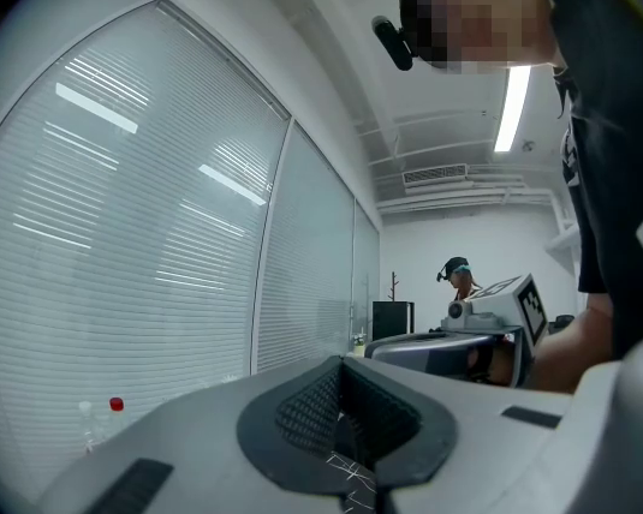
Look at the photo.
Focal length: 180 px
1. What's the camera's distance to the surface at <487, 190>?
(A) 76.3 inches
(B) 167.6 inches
(A) 76.3 inches
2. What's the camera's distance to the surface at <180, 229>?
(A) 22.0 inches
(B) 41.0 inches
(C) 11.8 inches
(A) 22.0 inches
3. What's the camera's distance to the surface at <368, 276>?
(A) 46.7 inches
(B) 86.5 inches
(B) 86.5 inches
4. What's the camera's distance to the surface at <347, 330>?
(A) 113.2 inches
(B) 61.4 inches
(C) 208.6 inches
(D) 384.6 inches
(B) 61.4 inches
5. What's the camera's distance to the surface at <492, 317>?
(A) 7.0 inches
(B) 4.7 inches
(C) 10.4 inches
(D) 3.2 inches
(B) 4.7 inches
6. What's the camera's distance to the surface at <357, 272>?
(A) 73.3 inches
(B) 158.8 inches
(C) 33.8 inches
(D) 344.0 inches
(A) 73.3 inches
